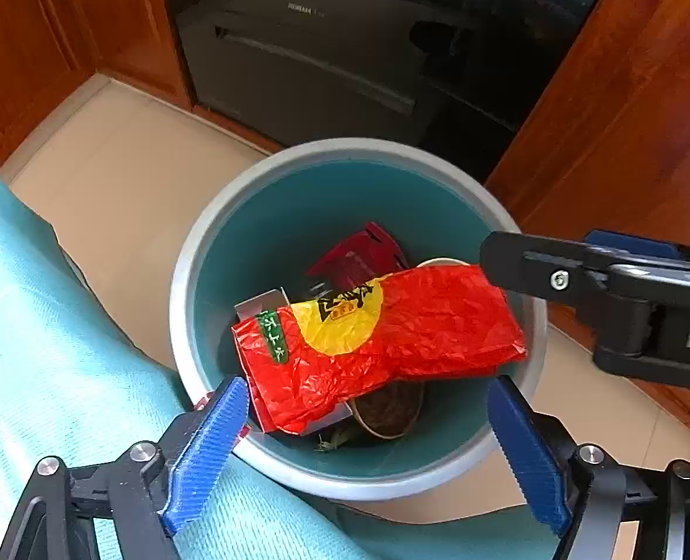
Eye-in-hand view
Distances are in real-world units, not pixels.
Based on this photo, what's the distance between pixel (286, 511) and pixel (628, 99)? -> 0.392 m.
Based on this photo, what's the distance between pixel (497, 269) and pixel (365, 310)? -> 0.132 m.
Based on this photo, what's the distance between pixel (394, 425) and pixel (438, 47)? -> 0.370 m.
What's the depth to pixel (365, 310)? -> 0.236 m.
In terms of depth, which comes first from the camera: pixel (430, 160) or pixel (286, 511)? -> Pixel (286, 511).
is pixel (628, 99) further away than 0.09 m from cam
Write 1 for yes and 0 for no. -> 1
